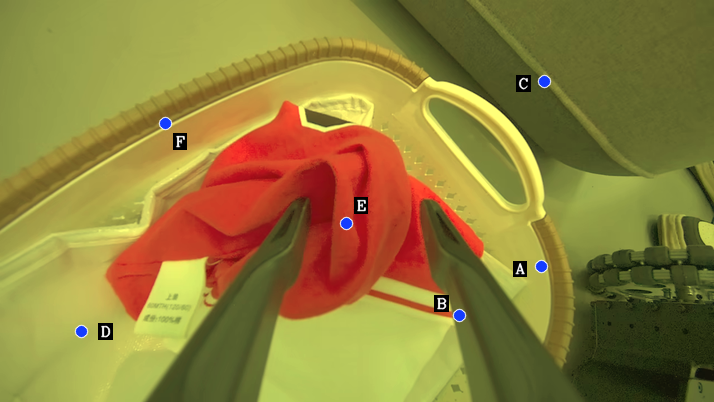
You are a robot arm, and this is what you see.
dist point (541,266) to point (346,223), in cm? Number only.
15
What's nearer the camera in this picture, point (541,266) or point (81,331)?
point (81,331)
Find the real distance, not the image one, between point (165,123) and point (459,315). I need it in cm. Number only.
14
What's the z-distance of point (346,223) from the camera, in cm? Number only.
10
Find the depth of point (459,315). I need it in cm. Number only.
7
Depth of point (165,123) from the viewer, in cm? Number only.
12
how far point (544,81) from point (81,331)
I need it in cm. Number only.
42
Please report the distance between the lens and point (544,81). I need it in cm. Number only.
29
